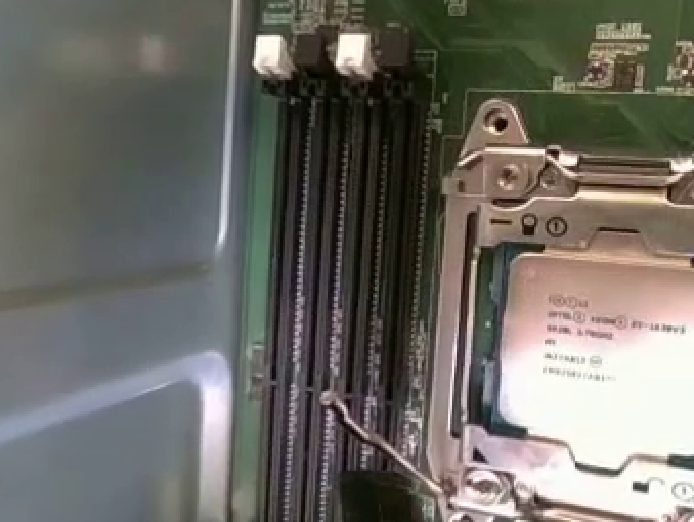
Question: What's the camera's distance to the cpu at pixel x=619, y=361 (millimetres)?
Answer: roughly 168 millimetres

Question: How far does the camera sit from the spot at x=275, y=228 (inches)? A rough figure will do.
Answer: roughly 8 inches

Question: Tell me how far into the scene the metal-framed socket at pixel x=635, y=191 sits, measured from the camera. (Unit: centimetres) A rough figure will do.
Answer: roughly 17 centimetres

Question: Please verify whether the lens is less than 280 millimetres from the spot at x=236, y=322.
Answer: yes

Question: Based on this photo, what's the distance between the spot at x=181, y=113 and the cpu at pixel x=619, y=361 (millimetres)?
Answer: roughly 108 millimetres

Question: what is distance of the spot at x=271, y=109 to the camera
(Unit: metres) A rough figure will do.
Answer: roughly 0.20 metres

